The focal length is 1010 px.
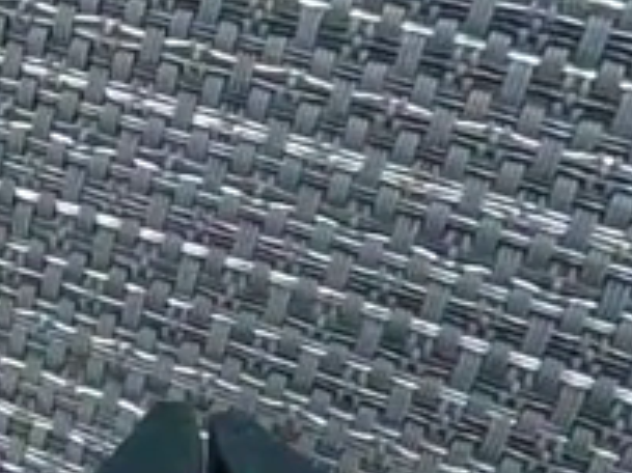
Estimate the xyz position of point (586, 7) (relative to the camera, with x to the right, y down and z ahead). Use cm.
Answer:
(2.6, -2.2, 10.7)

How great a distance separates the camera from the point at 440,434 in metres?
0.12

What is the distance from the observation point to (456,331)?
11.6cm

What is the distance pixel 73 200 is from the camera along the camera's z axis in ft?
0.40

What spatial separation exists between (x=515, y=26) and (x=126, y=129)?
0.04 meters

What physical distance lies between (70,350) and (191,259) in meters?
0.02

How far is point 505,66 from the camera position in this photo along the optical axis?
10.9cm

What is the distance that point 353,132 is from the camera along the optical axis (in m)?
0.11

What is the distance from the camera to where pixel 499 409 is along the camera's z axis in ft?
0.38

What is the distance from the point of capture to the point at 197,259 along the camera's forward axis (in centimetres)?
11.9

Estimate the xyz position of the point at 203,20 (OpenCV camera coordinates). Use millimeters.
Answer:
(-13, -24, 113)

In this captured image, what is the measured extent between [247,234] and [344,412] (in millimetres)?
24

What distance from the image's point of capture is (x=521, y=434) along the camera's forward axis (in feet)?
0.39

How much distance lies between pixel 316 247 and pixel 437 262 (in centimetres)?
1.3

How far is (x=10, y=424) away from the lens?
5.07 inches

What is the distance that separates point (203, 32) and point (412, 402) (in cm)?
4.8

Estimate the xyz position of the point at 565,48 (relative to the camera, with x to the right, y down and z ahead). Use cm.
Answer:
(2.4, -1.9, 10.8)

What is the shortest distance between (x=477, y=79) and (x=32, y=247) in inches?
2.20
